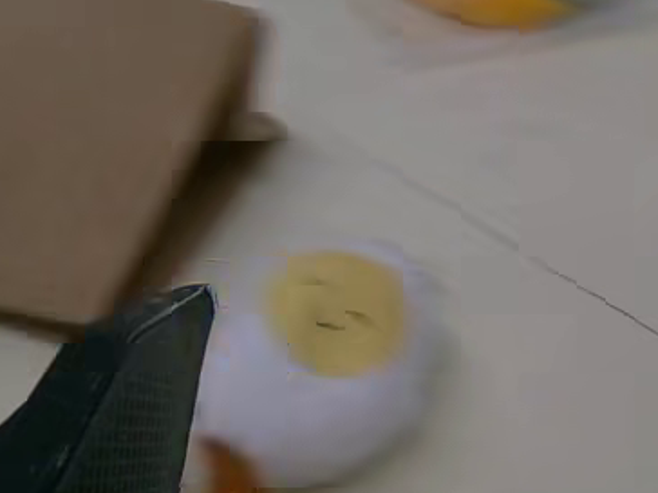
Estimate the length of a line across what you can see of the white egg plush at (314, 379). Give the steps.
Actual size ≈ 7.4 cm
Endpoints: (291, 485), (345, 246)
Apparent size = sqrt((345 - 291)^2 + (485 - 246)^2) = 245 px
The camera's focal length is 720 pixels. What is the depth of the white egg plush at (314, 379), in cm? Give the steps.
Distance = focal length * actual size / apparent size = 720 * 7.4 / 245 = 21.7 cm
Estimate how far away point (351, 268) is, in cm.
22.5
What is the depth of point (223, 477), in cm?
18.1
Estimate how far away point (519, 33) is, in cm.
47.5
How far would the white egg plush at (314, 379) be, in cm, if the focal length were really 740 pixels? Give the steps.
Distance = focal length * actual size / apparent size = 740 * 7.4 / 245 = 22.4 cm
